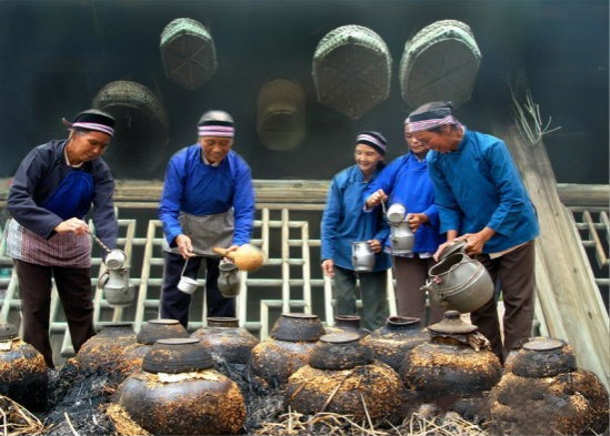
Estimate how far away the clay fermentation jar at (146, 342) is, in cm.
355.5
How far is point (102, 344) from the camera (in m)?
3.71
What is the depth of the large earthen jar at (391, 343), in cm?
363.9
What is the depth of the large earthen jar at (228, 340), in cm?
397.3
